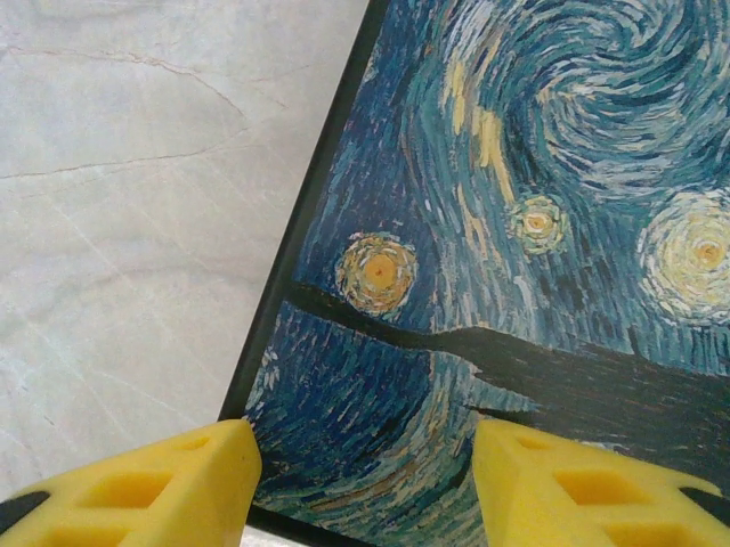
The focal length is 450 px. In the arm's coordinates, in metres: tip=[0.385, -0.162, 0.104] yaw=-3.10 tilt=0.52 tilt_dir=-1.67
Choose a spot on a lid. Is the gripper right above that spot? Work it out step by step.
Lid: pixel (513, 228)
Going straight down, the gripper lands at: (359, 435)
Offset right in the picture ≈ 0.034 m
Offset up in the picture ≈ 0.046 m
Picture right, in the arm's axes = (cos(yaw), sin(yaw)) = (cos(-3.10), sin(-3.10)) = (-0.999, -0.042)
Picture up, in the arm's axes = (-sin(yaw), cos(yaw)) = (0.042, -0.999)
Move = offset right × picture right + offset up × picture up = 0.034 × (-0.999, -0.042) + 0.046 × (0.042, -0.999) = (-0.032, -0.047) m
New position = tip + move = (0.385, -0.162) + (-0.032, -0.047) = (0.353, -0.209) m
Length of the move = √((-0.032)² + (-0.047)²) = 0.057 m
Lined up (within 0.02 m)? 0.057 ≥ 0.02, so no
